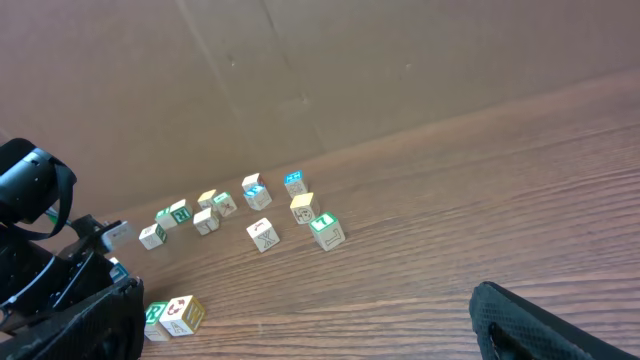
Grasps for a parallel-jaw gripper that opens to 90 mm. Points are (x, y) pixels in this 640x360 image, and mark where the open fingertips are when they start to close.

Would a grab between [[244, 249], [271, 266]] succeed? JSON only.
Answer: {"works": false, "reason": "slips"}

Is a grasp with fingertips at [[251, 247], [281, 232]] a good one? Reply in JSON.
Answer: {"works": true}

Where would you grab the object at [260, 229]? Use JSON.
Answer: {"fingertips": [[250, 250], [282, 229]]}

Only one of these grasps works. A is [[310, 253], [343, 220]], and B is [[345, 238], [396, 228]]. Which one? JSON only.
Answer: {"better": "A", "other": "finger_hits_object"}

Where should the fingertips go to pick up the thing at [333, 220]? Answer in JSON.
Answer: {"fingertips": [[307, 242], [354, 231]]}

